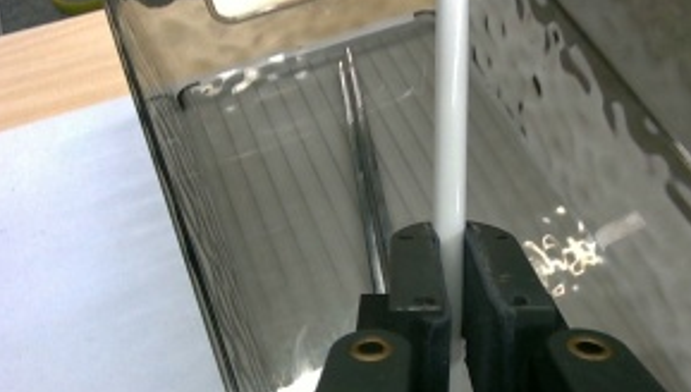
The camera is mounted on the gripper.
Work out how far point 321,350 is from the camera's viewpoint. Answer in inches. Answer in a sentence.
Relative to the camera, point 321,350 sits at a depth of 8.1 in.
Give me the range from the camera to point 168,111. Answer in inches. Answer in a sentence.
Point 168,111 is at a depth of 8.9 in.
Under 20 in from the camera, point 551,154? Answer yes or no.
Yes.
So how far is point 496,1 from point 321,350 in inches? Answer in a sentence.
Measured point to point, point 496,1 and point 321,350 are 6.7 in apart.
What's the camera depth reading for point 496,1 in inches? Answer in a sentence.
The distance between the lens and point 496,1 is 9.2 in.
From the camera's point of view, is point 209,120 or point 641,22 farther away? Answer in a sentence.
Of the two, point 641,22 and point 209,120, the farther is point 209,120.
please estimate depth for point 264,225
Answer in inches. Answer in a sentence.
The depth of point 264,225 is 9.3 in.
